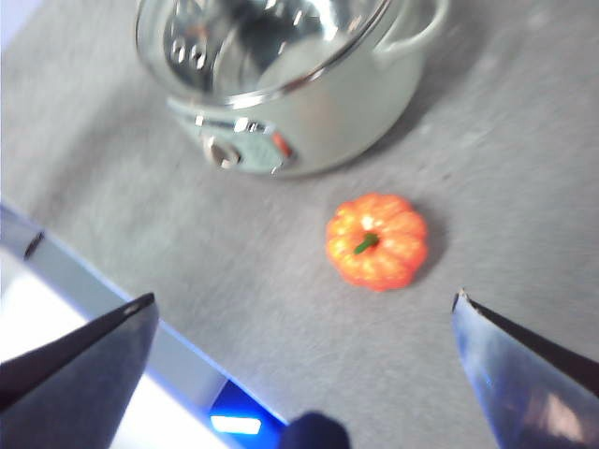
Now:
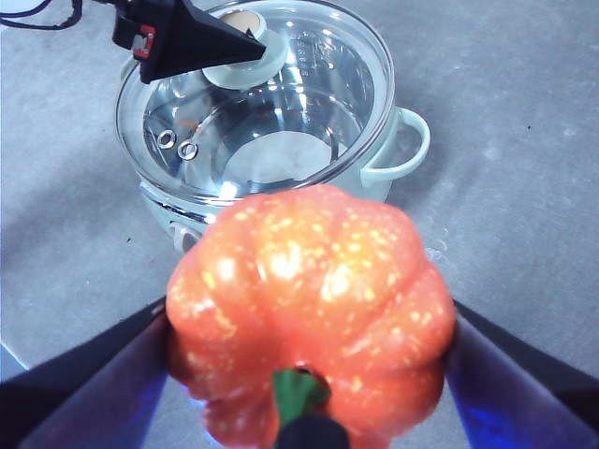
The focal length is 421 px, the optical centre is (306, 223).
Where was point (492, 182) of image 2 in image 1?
[540, 51]
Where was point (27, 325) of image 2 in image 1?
[103, 248]
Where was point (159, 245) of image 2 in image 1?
[204, 167]
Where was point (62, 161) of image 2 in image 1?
[112, 103]
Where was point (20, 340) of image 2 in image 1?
[99, 262]
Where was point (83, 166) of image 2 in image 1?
[131, 104]
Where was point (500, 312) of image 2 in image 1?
[548, 188]
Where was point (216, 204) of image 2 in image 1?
[232, 105]
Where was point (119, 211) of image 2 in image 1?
[166, 141]
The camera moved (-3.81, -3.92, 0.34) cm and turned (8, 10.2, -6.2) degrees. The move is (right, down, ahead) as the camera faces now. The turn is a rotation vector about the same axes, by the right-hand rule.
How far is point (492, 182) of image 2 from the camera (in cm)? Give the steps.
In image 1: (540, 51)
Lens distortion: small
With the camera's turn undone = (540, 51) rotated by (-8, -10.2, 6.2) degrees = (455, 146)
Parallax in x = 455 - 492 = -37 px
Pixels from centre = 455 - 306 = 149 px
Depth = (focal length * move right - pixels from centre * move ahead) / parallax = (421 * (-3.81) - 149 * 0.34) / (-37) = (-1604.01 - 50.66) / (-37) = -1654.67 / (-37) = 44.7 cm
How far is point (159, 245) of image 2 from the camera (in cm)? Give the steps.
In image 1: (204, 167)
Lens distortion: small
With the camera's turn undone = (204, 167) rotated by (-8, -10.2, 6.2) degrees = (126, 209)
Parallax in y = 209 - 245 = -36 px
Pixels from centre = 209 - 223 = -14 px
Depth = (focal length * move down - pixels from centre * move ahead) / parallax = (421 * (-3.92) - (-14) * 0.34) / (-36) = (-1650.32 - (-4.76)) / (-36) = -1645.56 / (-36) = 45.7 cm
